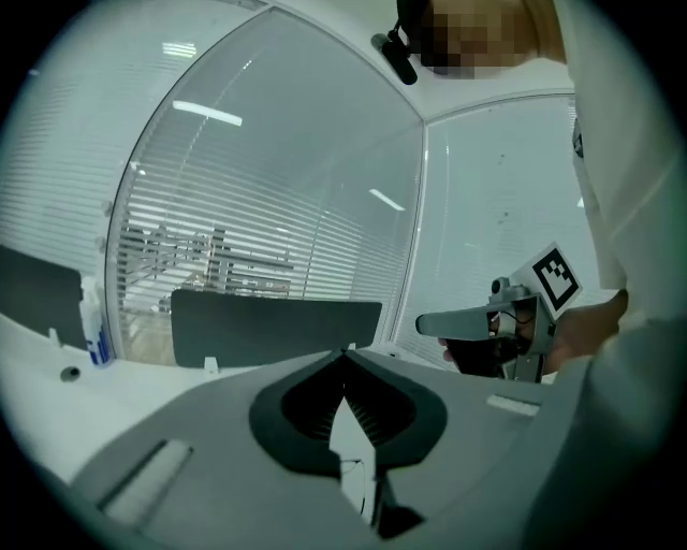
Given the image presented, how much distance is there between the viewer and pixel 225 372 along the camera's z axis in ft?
1.27

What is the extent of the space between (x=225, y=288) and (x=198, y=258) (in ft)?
0.38

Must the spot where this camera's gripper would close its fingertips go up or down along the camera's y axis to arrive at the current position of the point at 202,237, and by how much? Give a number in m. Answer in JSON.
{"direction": "up", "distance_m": 0.152}

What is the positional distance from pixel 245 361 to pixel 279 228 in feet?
1.44

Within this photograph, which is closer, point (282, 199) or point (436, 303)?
point (282, 199)

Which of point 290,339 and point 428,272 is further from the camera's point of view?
point 428,272

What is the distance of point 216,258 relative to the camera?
38.8 centimetres

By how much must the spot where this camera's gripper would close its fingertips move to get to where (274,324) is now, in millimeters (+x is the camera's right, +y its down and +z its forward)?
(-223, 107, 365)

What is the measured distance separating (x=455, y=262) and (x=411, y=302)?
1.130 ft

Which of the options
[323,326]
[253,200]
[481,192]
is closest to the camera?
[253,200]

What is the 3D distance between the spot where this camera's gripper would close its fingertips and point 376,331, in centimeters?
79.1

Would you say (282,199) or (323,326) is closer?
(282,199)

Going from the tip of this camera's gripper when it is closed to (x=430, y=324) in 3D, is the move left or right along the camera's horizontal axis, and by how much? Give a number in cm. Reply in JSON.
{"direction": "right", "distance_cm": 8.8}

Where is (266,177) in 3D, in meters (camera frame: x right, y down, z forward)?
(-0.237, -0.301, 0.436)

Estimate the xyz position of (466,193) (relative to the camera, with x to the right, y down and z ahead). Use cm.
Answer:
(70.4, -45.8, 74.0)

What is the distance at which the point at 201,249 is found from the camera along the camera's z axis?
0.36 metres

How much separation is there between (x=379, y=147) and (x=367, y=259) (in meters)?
0.59

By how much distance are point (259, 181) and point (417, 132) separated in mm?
1203

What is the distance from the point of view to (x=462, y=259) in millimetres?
747

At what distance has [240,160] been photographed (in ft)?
1.24

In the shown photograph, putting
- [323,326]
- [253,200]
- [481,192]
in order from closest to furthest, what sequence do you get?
[253,200] → [323,326] → [481,192]

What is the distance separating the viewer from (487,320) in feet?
0.41

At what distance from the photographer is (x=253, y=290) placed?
0.47m

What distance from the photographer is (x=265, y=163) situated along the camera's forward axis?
1.392 feet

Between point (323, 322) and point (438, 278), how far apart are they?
2.213 ft

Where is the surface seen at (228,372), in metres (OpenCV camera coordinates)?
(-0.349, 0.300, 0.390)

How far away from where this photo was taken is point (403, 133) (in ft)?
2.65
